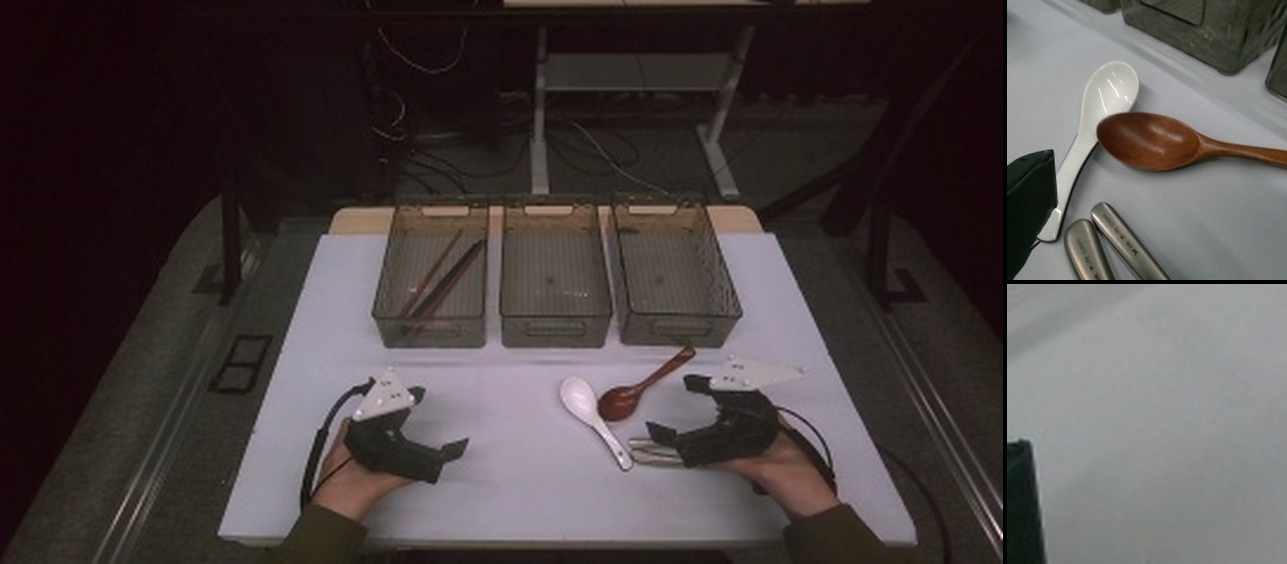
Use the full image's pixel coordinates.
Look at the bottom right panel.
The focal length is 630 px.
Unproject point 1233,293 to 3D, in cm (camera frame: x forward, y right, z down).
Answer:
(18.9, 2.6, -3.9)

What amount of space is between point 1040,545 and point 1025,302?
0.115 m

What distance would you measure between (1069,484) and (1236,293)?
7.9cm

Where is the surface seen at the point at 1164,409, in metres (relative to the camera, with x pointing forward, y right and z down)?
(0.163, 0.005, -0.004)

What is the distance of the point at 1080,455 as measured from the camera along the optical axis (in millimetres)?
156

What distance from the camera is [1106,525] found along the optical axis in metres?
0.144

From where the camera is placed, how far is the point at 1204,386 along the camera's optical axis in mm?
167

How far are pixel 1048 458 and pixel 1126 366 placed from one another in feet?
0.111

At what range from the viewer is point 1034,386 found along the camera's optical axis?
0.559ft

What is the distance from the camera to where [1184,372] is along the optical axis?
171 millimetres

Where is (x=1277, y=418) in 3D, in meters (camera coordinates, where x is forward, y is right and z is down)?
(0.159, 0.033, -0.002)

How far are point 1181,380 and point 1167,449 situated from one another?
0.023 m

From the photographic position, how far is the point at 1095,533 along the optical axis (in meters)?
0.143

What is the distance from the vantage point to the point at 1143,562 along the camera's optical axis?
0.138 meters

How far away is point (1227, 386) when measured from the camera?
0.167 meters

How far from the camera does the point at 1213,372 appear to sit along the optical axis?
170 millimetres
